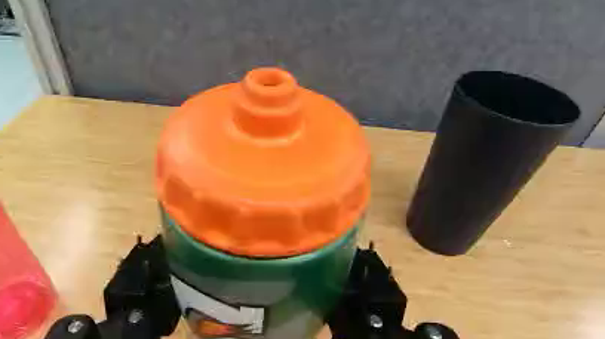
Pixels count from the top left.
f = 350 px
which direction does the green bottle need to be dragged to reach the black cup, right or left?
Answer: Right.
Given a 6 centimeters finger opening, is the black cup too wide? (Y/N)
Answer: Y.
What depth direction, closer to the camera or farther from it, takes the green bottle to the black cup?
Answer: Farther.
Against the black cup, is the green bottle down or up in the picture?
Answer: Down.
